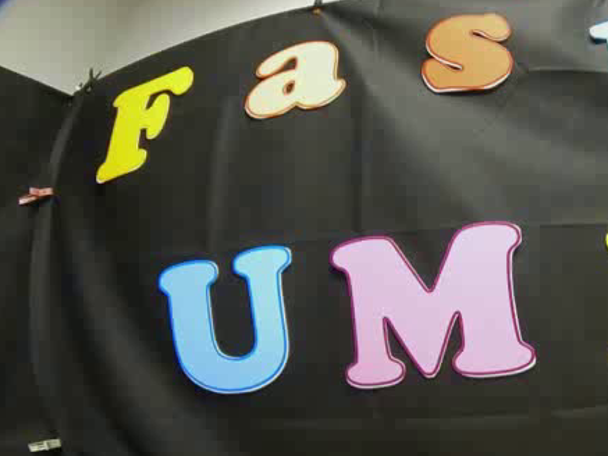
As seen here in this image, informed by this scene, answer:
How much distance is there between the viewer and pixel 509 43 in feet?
2.92

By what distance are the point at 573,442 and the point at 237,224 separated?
2.751 feet

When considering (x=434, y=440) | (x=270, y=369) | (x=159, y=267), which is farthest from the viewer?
(x=159, y=267)

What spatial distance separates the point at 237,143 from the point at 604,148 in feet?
2.60

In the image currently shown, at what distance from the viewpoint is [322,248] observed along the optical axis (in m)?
0.86

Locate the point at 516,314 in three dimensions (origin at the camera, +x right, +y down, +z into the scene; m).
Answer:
(0.386, 0.179, 0.731)

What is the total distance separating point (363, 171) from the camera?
87.2 centimetres

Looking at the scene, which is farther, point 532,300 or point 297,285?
point 297,285

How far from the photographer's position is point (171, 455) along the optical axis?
34.33 inches

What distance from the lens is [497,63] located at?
0.88 metres

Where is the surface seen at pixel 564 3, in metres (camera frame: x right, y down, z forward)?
(0.556, -0.718, 0.908)

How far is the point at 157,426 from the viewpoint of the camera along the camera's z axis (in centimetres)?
89.5

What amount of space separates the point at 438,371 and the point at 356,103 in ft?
2.08

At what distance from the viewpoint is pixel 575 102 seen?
82.1cm

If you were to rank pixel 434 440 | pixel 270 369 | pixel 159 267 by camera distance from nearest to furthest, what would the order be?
pixel 434 440
pixel 270 369
pixel 159 267

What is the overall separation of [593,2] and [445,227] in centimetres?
85.1

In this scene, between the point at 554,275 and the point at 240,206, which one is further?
the point at 240,206

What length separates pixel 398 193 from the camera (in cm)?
84.2

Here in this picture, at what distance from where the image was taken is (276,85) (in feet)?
3.26

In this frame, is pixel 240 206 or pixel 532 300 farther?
pixel 240 206

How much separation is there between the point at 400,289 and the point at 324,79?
1.810 feet

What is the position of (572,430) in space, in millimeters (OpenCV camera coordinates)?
(480, 435, 642)

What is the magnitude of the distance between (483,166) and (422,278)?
27.8 centimetres
